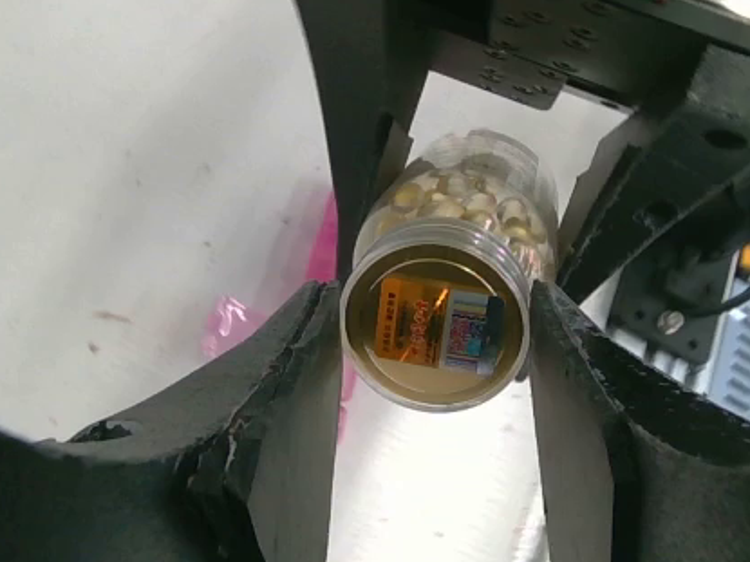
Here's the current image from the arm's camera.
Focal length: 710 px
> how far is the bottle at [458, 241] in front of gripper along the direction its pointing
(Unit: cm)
0.6 cm
